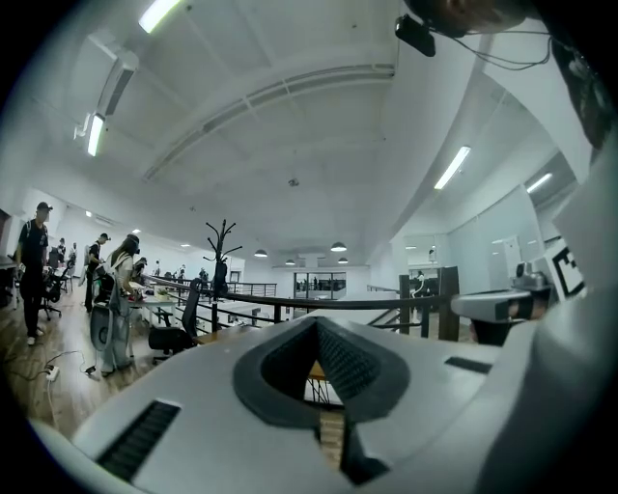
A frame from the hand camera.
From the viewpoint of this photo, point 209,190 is 11.9 feet away.
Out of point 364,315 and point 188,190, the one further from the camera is point 188,190.
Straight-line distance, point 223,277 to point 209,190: 12.5 feet.
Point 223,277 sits 3.9 feet from the camera.
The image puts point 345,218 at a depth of 17.7 feet.
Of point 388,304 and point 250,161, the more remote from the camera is point 250,161.
